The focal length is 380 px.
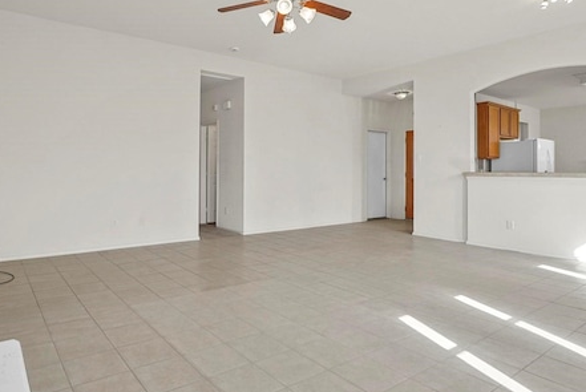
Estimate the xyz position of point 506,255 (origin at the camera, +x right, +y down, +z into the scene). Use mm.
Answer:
(2796, 761, 5525)

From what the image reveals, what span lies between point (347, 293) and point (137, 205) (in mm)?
3216

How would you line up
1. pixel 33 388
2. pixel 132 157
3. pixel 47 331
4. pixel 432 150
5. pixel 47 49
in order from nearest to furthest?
pixel 33 388 < pixel 47 331 < pixel 47 49 < pixel 132 157 < pixel 432 150

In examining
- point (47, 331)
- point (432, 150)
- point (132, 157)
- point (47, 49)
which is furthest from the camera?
point (432, 150)

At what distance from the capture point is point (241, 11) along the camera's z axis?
4.27m

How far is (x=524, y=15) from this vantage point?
478cm

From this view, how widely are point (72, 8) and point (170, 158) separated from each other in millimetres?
2342

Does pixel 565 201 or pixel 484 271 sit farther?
pixel 565 201

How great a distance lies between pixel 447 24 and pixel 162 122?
4091 mm

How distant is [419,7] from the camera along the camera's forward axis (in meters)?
4.44

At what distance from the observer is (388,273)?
438 centimetres

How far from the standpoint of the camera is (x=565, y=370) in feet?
8.05

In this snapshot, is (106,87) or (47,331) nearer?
(47,331)

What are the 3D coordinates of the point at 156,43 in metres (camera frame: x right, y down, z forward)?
(-2.02, -2.25, 5.19)

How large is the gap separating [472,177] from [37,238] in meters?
6.18

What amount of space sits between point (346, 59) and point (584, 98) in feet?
21.1

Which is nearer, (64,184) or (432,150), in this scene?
(64,184)

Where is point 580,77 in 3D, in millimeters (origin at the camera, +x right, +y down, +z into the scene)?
(5098, -2169, 7353)

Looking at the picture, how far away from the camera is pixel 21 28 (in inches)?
160

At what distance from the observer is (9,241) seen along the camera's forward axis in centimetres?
417

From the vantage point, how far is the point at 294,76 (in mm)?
7079

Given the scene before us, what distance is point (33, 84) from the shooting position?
13.8 feet

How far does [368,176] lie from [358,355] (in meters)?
6.73
